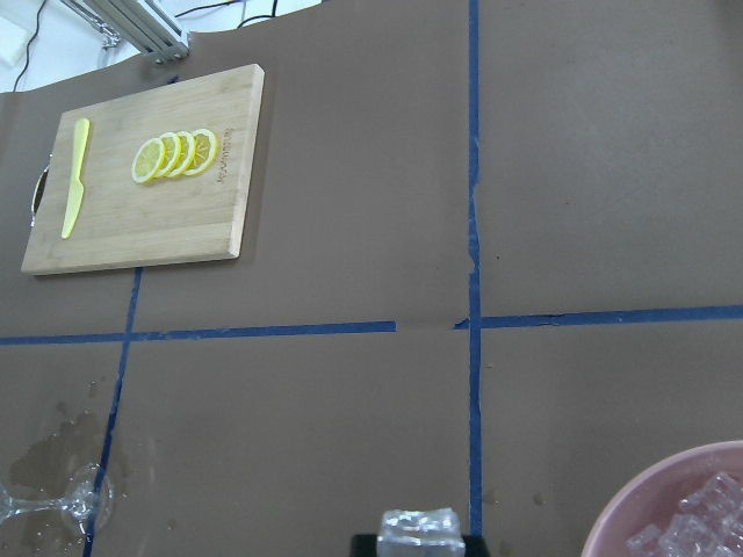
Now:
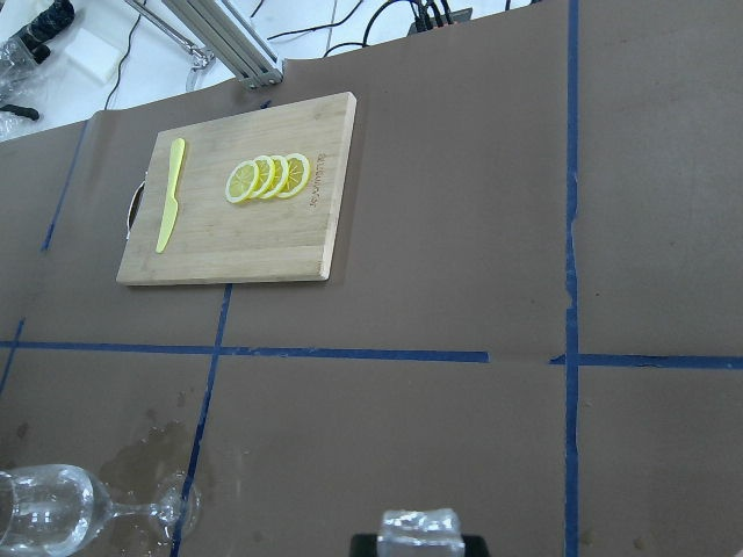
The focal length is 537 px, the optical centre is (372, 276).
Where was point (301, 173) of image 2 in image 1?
[207, 149]
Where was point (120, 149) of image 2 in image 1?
[23, 132]
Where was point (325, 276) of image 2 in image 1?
[235, 254]
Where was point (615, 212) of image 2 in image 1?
[515, 176]
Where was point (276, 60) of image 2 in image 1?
[181, 34]
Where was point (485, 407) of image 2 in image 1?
[393, 376]
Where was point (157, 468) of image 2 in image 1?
[68, 462]
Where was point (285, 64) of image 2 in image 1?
[190, 37]
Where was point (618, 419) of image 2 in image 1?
[518, 379]
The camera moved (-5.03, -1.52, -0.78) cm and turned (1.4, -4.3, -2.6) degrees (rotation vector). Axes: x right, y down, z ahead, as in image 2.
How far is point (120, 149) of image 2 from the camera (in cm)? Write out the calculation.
In image 1: (23, 132)
Lens distortion: small
With the camera's turn undone = (23, 132) rotated by (-1.4, 4.3, 2.6) degrees = (86, 138)
Shift in x = 86 - 120 = -34 px
Pixels from centre = 86 - 372 = -286 px
Depth = (focal length * move right - pixels from centre * move ahead) / shift = (537 * (-5.03) - (-286) * (-0.78)) / (-34) = (-2701.11 - 223.08) / (-34) = -2924.19 / (-34) = 86.0 cm
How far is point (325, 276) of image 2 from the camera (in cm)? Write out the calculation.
In image 1: (235, 254)
Lens distortion: small
With the camera's turn undone = (235, 254) rotated by (-1.4, 4.3, 2.6) degrees = (278, 262)
Shift in x = 278 - 325 = -47 px
Pixels from centre = 278 - 372 = -94 px
Depth = (focal length * move right - pixels from centre * move ahead) / shift = (537 * (-5.03) - (-94) * (-0.78)) / (-47) = (-2701.11 - 73.32) / (-47) = -2774.43 / (-47) = 59.0 cm
